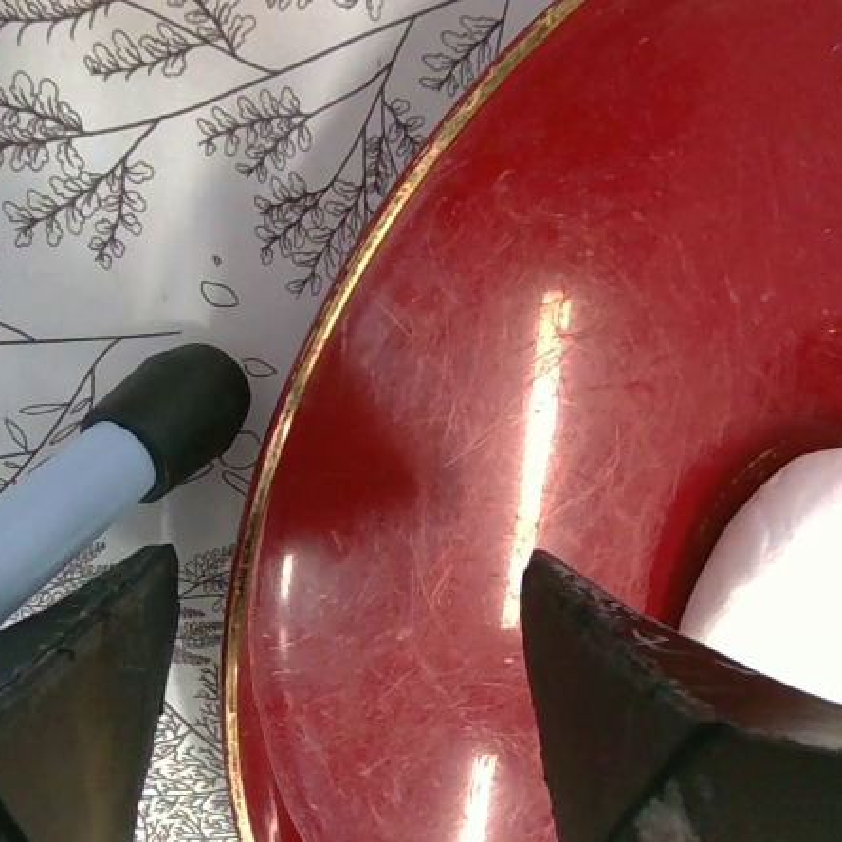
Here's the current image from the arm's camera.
> For alignment with the red plate at <761, 237>, is a left correction of the hand required? Answer yes or no.
no
> Could you estimate how far the white dough at <827, 592> is from the fingertips of the gripper, in inches? Digits only.
5.0
> Give the depth of the red plate at <761, 237> relative to the camera. In inches, please. Digits only.
6.8
